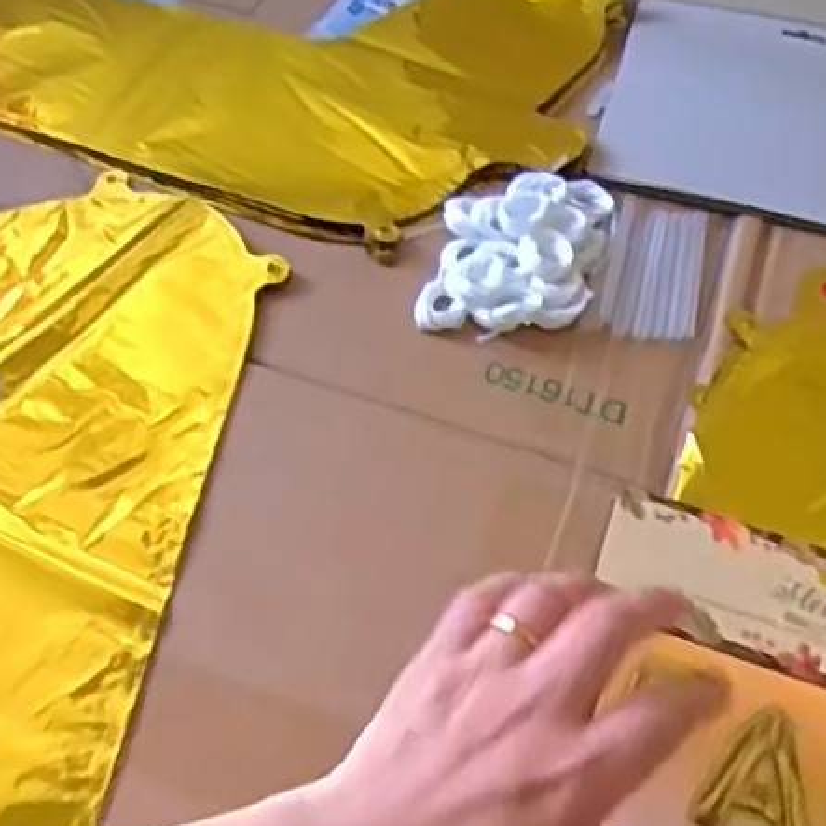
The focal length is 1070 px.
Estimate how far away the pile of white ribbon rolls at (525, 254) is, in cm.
50.5
